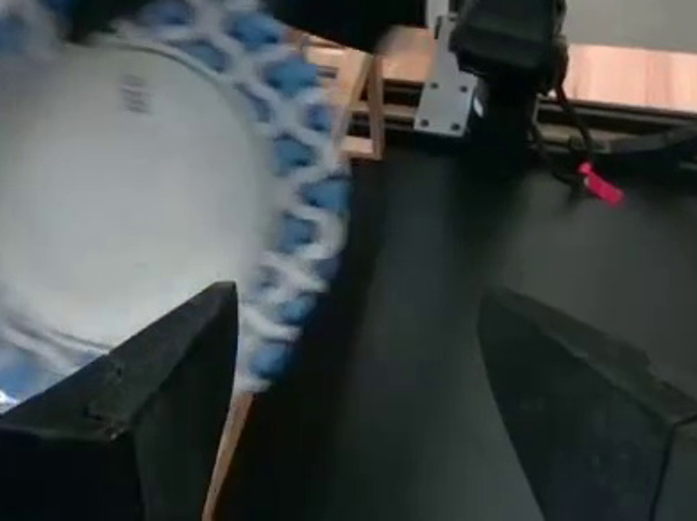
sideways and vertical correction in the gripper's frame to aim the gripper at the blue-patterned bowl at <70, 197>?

Move the gripper 4.2 inches left and 0.9 inches down.

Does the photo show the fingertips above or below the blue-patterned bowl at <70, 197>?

The fingertips appear below the blue-patterned bowl at <70, 197> in the photo.

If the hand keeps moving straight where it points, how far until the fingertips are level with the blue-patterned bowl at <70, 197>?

Looks like 5.0 inches.

